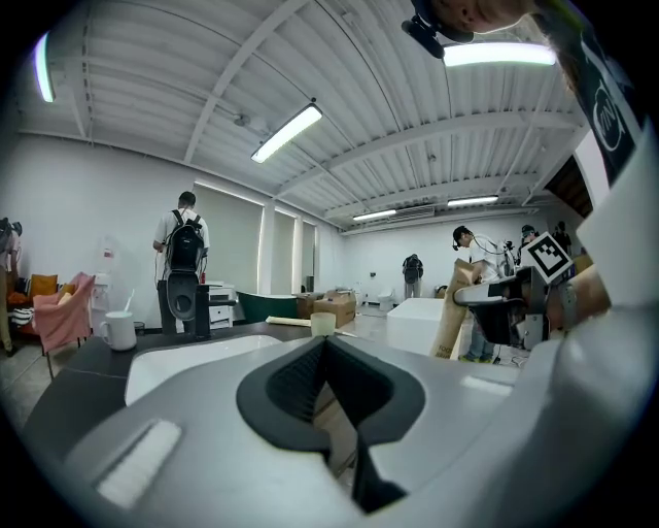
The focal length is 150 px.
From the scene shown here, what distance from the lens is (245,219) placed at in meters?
2.895

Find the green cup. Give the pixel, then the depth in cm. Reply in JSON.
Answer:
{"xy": [323, 324], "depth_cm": 42.8}

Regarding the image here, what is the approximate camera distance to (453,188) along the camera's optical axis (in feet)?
8.465

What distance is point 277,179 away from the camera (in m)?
2.860

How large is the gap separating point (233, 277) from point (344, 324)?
7.707 feet

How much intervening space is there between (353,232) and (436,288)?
296.6cm

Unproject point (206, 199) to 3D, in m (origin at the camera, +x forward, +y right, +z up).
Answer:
(2.220, -2.155, 1.107)

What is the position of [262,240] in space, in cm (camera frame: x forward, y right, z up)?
(317.3, -143.0, 46.1)

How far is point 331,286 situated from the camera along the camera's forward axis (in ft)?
16.524

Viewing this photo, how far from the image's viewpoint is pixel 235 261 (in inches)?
107.46

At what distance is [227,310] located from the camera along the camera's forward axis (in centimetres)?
202.7

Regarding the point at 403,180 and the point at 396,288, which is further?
the point at 396,288

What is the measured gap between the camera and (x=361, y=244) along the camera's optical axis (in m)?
5.029

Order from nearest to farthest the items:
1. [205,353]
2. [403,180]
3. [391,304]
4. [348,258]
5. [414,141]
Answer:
[205,353], [414,141], [403,180], [391,304], [348,258]

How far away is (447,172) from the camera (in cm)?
236.0

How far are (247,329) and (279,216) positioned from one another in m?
3.479

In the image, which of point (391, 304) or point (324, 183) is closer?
point (324, 183)

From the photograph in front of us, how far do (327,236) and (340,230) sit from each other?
0.541 meters
